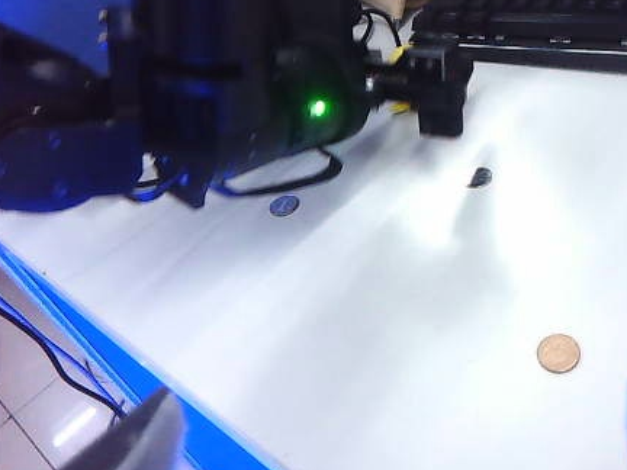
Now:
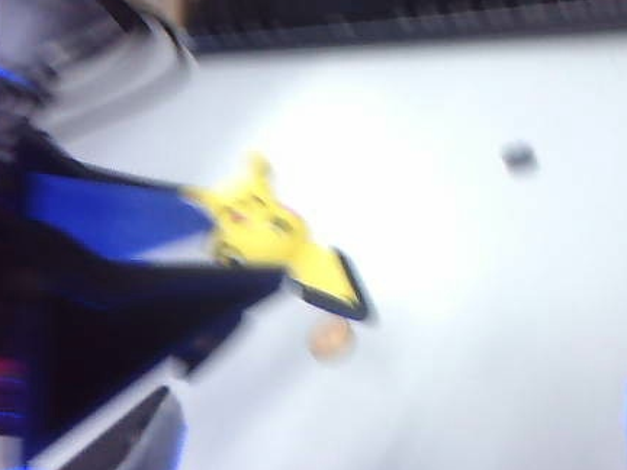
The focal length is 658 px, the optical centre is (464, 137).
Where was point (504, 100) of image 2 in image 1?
out of view
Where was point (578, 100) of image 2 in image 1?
out of view
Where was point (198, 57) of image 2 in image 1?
hidden
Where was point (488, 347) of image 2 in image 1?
out of view
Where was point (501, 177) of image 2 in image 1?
out of view
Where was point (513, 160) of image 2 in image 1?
out of view
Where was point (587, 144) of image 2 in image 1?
out of view
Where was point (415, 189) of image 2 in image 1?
out of view
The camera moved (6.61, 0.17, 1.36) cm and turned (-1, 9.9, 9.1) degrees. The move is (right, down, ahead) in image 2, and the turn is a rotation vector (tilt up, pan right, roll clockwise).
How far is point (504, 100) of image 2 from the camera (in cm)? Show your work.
In image 1: out of view, so can't triangulate
Estimated depth ≈ 40.7 cm
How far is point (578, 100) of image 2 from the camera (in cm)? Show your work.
In image 1: out of view, so can't triangulate
Estimated depth ≈ 39.1 cm
